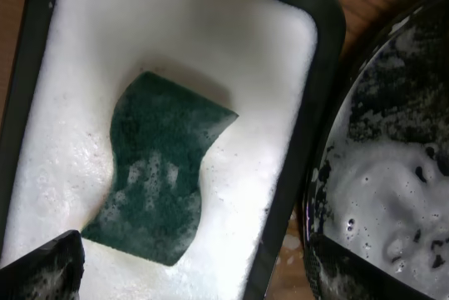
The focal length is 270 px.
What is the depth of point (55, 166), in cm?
17.8
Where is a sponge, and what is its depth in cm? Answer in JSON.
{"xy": [163, 167], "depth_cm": 17.3}
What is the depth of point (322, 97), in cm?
20.3
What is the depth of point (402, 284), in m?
0.06
